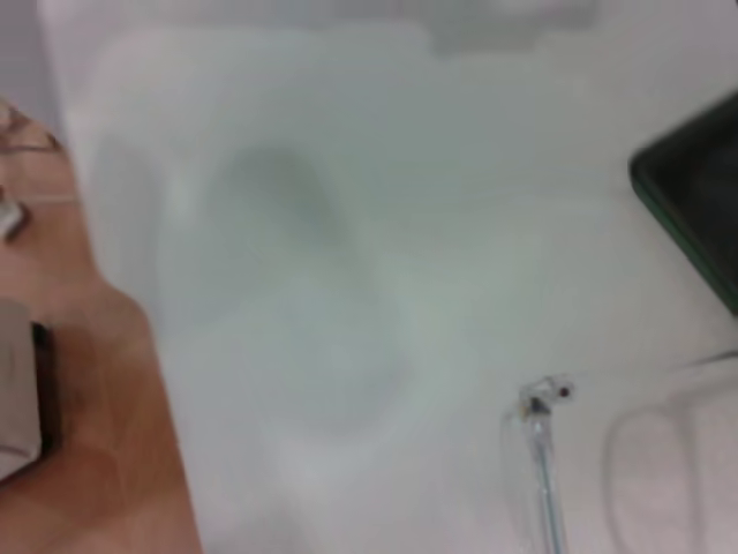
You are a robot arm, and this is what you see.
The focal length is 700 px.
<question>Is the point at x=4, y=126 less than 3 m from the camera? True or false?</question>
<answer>True.</answer>
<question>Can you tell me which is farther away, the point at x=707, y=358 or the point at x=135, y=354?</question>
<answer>The point at x=135, y=354.</answer>
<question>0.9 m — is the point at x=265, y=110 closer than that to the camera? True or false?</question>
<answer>True.</answer>
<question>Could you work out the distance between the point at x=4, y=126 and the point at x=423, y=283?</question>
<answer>About 1.92 m.</answer>
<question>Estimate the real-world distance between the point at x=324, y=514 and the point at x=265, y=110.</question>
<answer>About 0.23 m.</answer>
